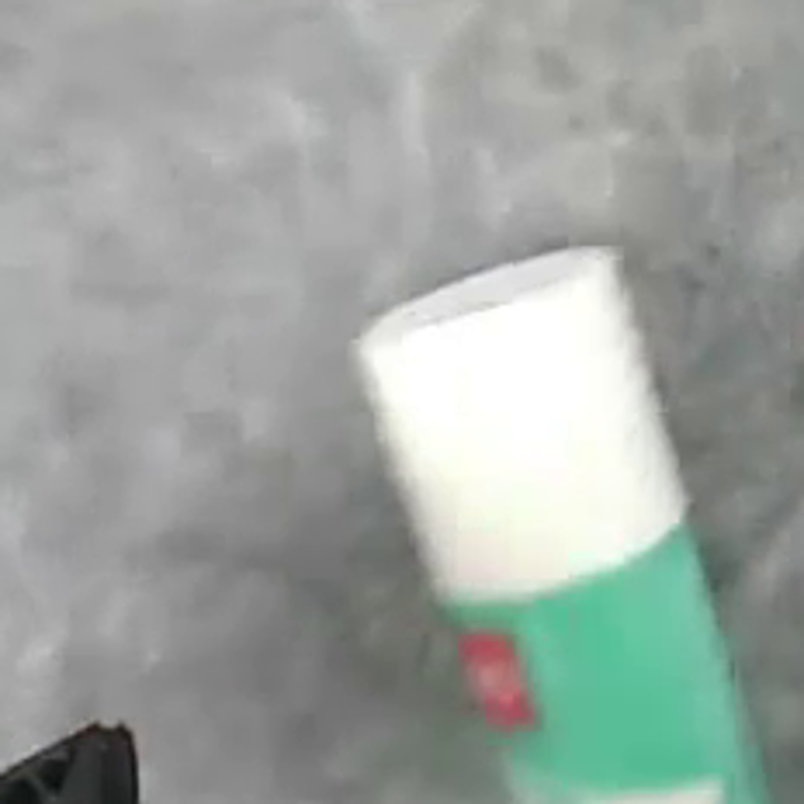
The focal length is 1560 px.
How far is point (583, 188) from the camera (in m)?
0.13
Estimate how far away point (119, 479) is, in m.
0.14
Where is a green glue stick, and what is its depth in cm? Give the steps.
Pixel: (507, 382)
Edges: (513, 787), (742, 720)
Size in pixels = √((742 - 513)² + (787 - 720)²) = 239 px
True size ≈ 1.9 cm
Distance from the camera = focal length × true size / size in pixels = 1560 × 1.9 / 239 = 12.4 cm
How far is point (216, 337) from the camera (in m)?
0.14
